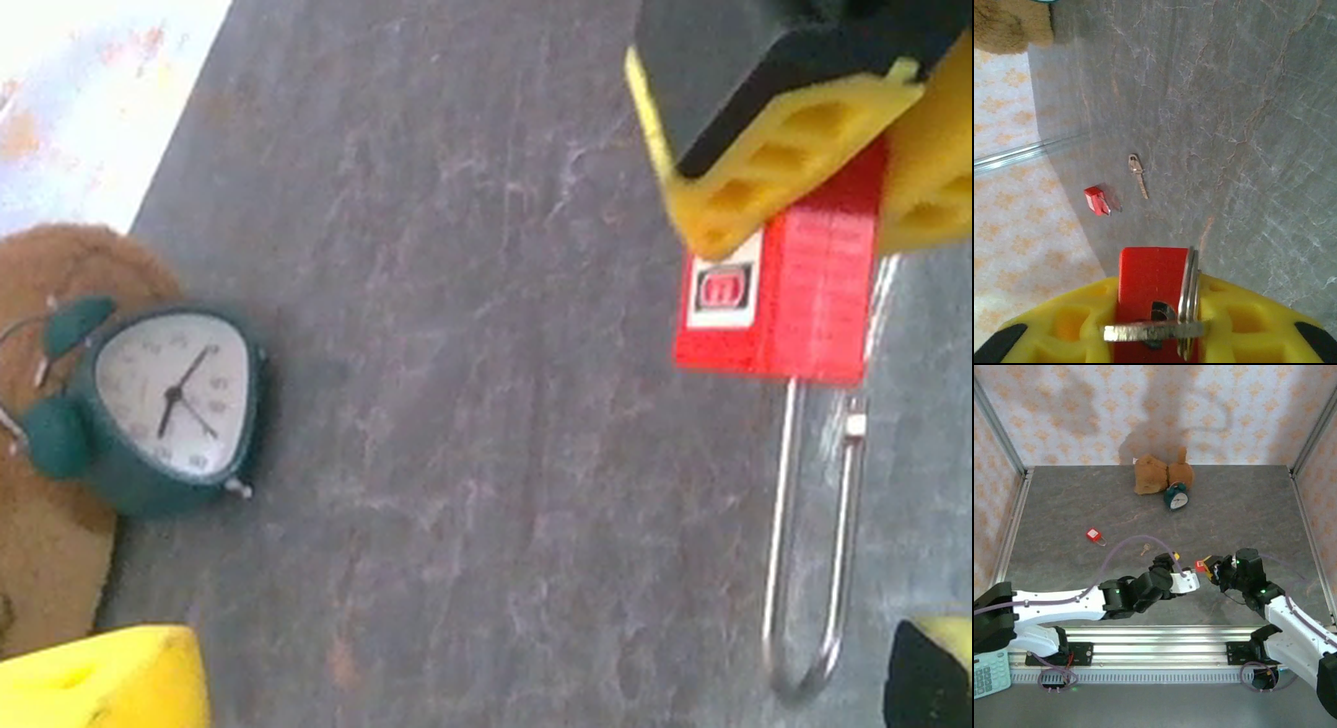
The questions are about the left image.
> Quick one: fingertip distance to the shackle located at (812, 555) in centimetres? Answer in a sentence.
The shackle located at (812, 555) sits 19.9 cm from the gripper's fingertips.
